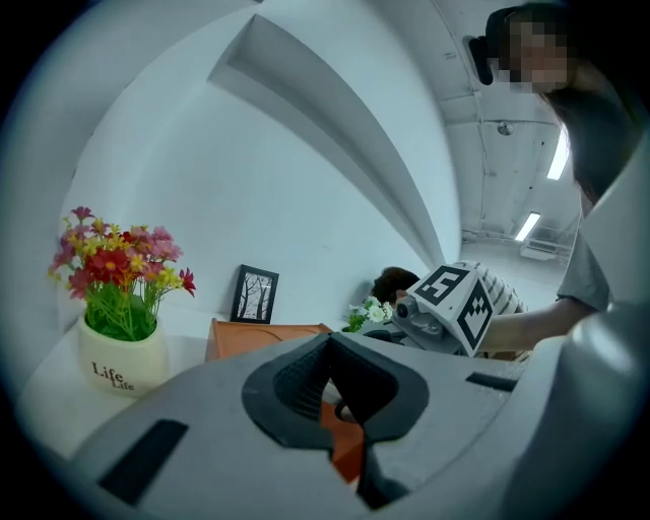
**Which of these two is further from the camera: the spot at pixel (x=386, y=206), the orange container at pixel (x=260, y=339)?
1: the orange container at pixel (x=260, y=339)
2: the spot at pixel (x=386, y=206)**
2

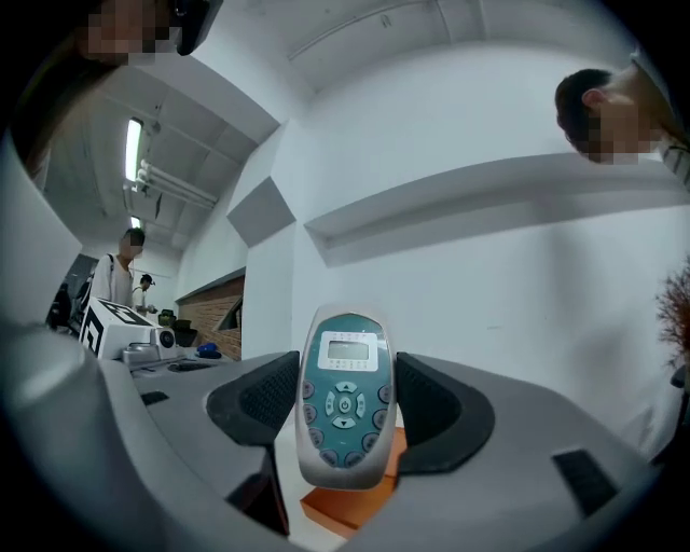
**Which of these two is further from the camera: the remote at pixel (x=346, y=377), the spot at pixel (x=270, y=222)?
1: the spot at pixel (x=270, y=222)
2: the remote at pixel (x=346, y=377)**
1

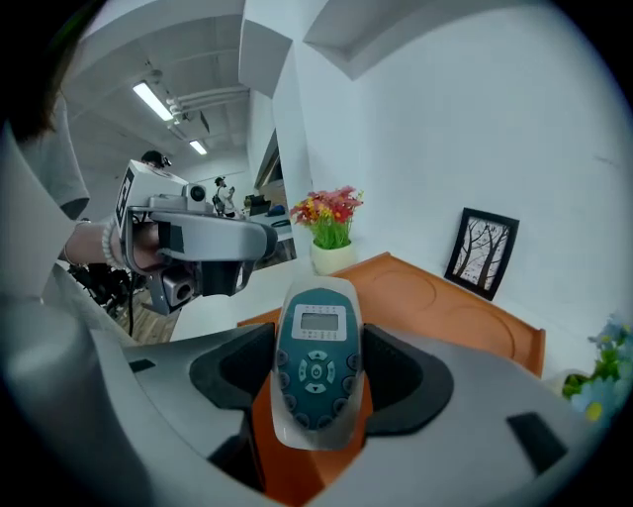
**Which of these two is further from the camera: the remote control at pixel (x=316, y=366), the spot at pixel (x=436, y=235)?
1: the remote control at pixel (x=316, y=366)
2: the spot at pixel (x=436, y=235)**
2

